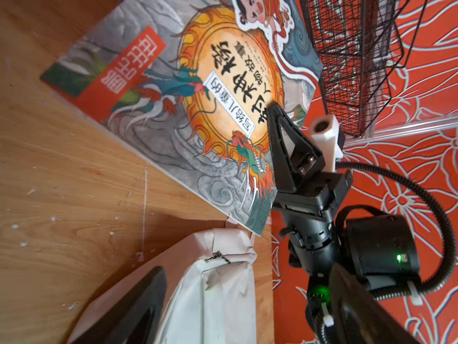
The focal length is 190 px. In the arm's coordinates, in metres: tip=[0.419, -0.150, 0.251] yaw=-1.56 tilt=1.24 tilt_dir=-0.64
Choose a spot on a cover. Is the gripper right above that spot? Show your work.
Cover: pixel (205, 119)
Going straight down, the gripper lands at: (47, 264)
Error right in the image ≈ -0.005 m (measured parallel to the ground, though from here the point appears right of the landing spot)
Error up in the image ≈ 0.092 m
Image right, in the arm's axes = (cos(yaw), sin(yaw)) = (cos(-1.56), sin(-1.56)) = (0.011, -1.000)
Image up, in the arm's axes = (-sin(yaw), cos(yaw)) = (1.000, 0.011)
Move = error right · image right + error up · image up = -0.005 · (0.011, -1.000) + 0.092 · (1.000, 0.011) = (0.092, 0.006) m
Goal = tip + move = (0.419, -0.150) + (0.092, 0.006) = (0.511, -0.144) m
Length of the move = √(0.092² + 0.006²) = 0.092 m
Lined up (within 0.02 m)? 0.092 ≥ 0.02, so no
